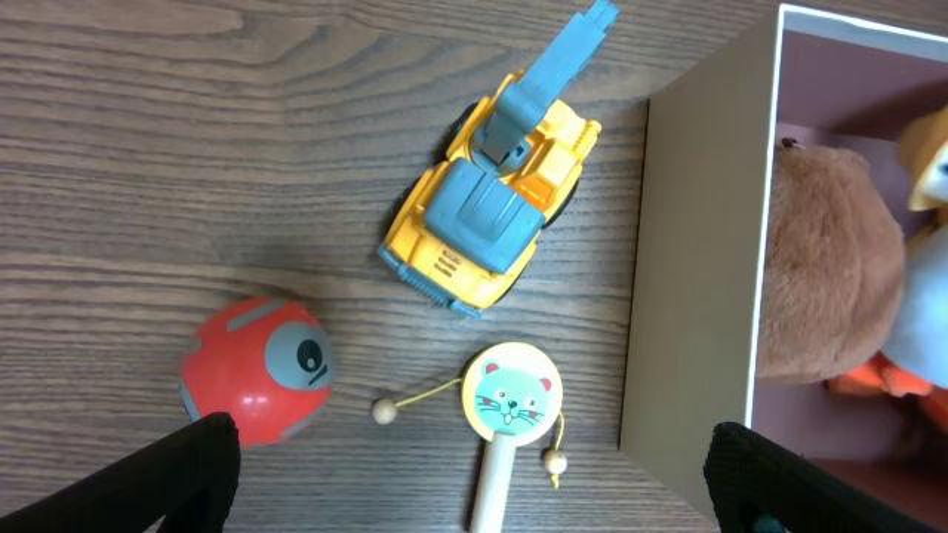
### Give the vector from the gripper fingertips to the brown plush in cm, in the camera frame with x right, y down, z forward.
(13.9, -3.4, 8.8)

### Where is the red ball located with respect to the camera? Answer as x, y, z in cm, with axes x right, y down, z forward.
(-7.8, 3.7, 17.3)

